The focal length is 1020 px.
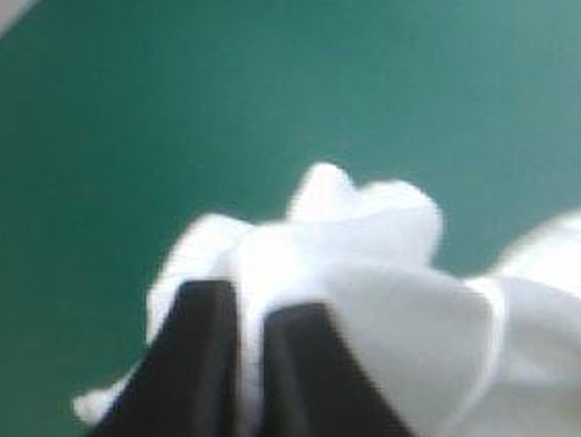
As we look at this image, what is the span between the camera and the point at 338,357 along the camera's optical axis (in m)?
0.099

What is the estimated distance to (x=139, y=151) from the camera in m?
0.552

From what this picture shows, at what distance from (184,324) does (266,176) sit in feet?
1.347

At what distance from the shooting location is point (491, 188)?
1.520ft

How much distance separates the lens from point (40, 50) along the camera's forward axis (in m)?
0.608

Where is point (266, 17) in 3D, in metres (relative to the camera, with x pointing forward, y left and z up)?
(0.543, 0.013, 0.109)

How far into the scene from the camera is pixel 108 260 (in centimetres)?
53.8

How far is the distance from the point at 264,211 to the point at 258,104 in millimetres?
60

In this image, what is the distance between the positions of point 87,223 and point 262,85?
121 millimetres

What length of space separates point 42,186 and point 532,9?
0.283 m

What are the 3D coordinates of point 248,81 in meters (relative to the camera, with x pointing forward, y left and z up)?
(0.535, 0.022, 0.072)

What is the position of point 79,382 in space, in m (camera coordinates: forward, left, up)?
(0.523, 0.106, -0.081)

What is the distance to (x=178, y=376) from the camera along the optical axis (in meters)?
0.094

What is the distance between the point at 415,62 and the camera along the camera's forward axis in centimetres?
49.7

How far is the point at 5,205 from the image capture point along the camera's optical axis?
579 mm

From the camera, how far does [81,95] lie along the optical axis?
58.1 centimetres

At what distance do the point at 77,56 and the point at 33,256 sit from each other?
122mm

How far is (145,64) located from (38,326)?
0.154m
